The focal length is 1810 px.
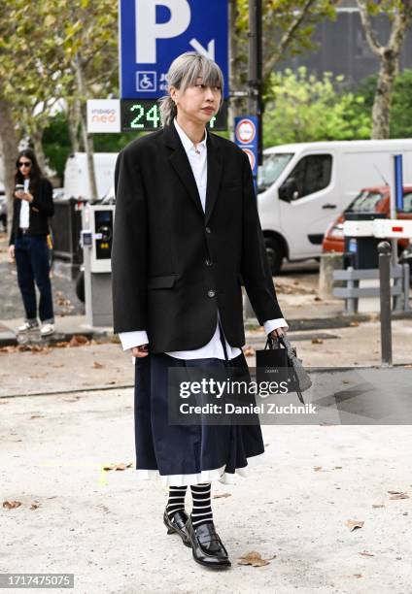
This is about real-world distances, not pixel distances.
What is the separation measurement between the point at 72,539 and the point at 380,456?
270cm

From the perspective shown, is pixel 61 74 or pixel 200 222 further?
pixel 61 74

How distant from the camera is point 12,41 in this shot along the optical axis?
3737 cm

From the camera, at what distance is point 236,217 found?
749 cm

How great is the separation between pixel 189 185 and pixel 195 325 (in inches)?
22.2

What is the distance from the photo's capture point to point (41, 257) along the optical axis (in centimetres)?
1820

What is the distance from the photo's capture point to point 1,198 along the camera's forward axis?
73.8m

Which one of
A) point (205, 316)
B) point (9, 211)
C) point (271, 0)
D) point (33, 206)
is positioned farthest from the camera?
point (9, 211)

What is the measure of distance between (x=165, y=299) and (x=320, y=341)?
10.6 m

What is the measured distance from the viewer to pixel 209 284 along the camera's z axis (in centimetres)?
728

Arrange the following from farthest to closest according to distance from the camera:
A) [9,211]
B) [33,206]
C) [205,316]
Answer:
[9,211]
[33,206]
[205,316]

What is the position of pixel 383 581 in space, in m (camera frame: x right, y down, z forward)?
(0.68, 1.09, 6.90)

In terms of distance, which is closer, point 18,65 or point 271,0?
point 271,0

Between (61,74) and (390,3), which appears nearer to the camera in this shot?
(390,3)

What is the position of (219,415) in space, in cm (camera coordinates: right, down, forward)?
(5, 48, 728)

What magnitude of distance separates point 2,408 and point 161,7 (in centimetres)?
668

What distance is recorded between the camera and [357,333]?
1869 cm

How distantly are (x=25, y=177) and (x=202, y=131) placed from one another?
35.7ft

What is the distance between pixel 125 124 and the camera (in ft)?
57.9

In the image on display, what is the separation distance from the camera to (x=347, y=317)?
2035cm

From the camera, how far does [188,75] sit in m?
7.18

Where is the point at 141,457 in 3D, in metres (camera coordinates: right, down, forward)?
(-0.27, 0.67, 7.51)

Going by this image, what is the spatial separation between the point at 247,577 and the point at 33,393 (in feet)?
22.8
